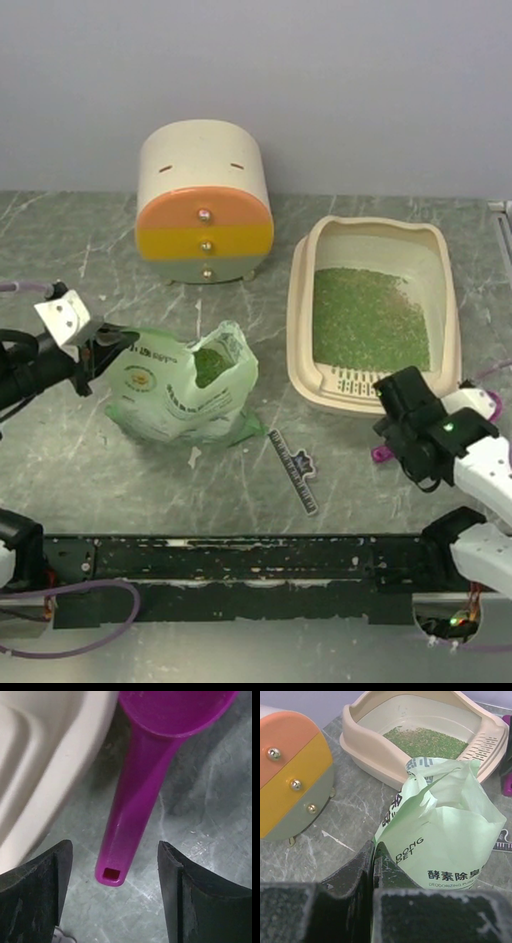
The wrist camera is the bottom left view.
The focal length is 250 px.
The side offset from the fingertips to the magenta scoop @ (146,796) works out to 2 cm right.
